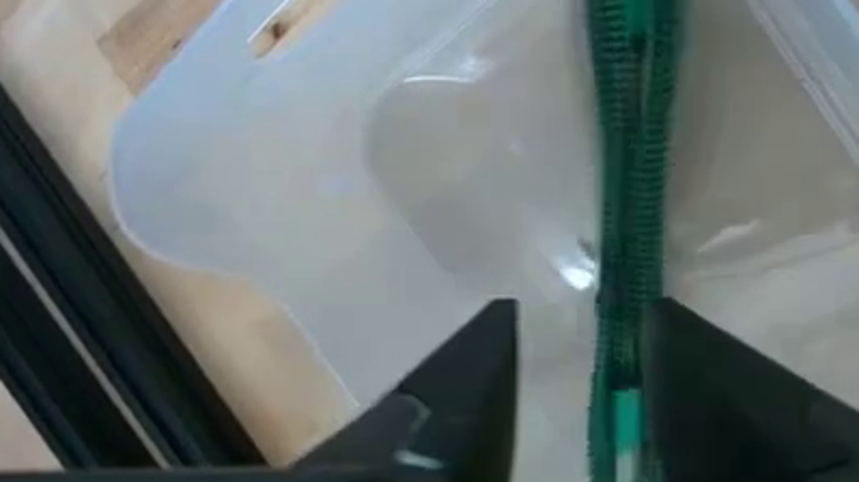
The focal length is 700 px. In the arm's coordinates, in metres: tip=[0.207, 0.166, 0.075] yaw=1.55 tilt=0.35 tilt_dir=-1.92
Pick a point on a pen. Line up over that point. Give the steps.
Pen: pixel (623, 209)
Where the gripper would land: (678, 209)
Offset right in the image ≈ -0.013 m
Offset up in the image ≈ 0.001 m
Image right, in the arm's axes = (cos(yaw), sin(yaw)) = (cos(1.55), sin(1.55)) = (0.021, 1.000)
Image up, in the arm's axes = (-sin(yaw), cos(yaw)) = (-1.000, 0.021)
Move = offset right × image right + offset up × image up = -0.013 × (0.021, 1.000) + 0.001 × (-1.000, 0.021) = (-0.001, -0.013) m
New position = tip + move = (0.207, 0.166) + (-0.001, -0.013) = (0.206, 0.153) m
Distance to move = √((-0.001)² + (-0.013)²) = 0.013 m
Lined up before the move (within 0.02 m)? 0.013 < 0.02, so yes
